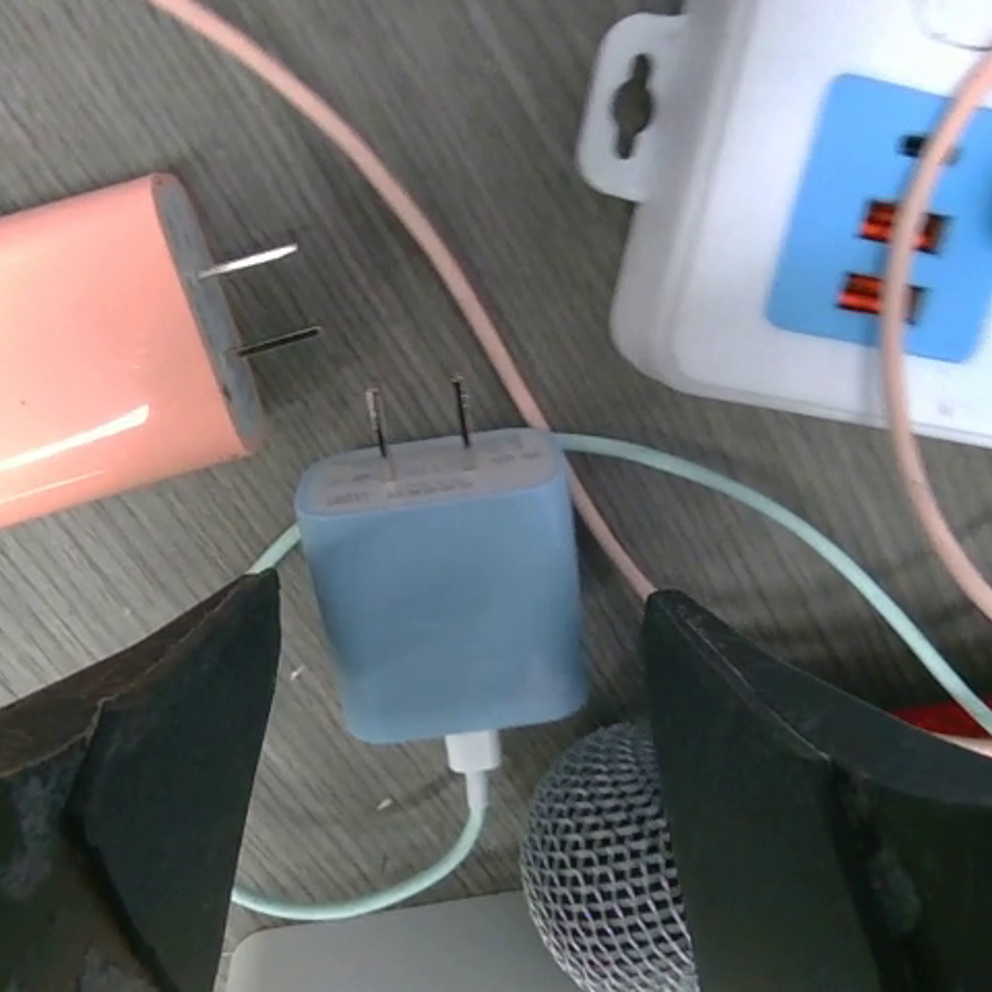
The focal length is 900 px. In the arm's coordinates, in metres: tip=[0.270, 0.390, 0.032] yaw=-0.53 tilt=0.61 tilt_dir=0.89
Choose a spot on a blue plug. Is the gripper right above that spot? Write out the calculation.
Blue plug: at (443, 590)
Going straight down, the gripper lands at: (457, 599)
Gap right in the image: about -0.003 m
Gap up in the image: about 0.007 m
Image right, in the arm's axes = (cos(yaw), sin(yaw)) = (cos(-0.53), sin(-0.53)) = (0.863, -0.506)
Image up, in the arm's axes = (-sin(yaw), cos(yaw)) = (0.506, 0.863)
Move = gap right * image right + gap up * image up = -0.003 * (0.863, -0.506) + 0.007 * (0.506, 0.863) = (0.001, 0.008) m
Goal = tip + move = (0.270, 0.390) + (0.001, 0.008) = (0.271, 0.398) m
Length of the move = sqrt(0.001^2 + 0.008^2) = 0.008 m
Lined up (within 0.02 m)? 0.008 < 0.02, so yes
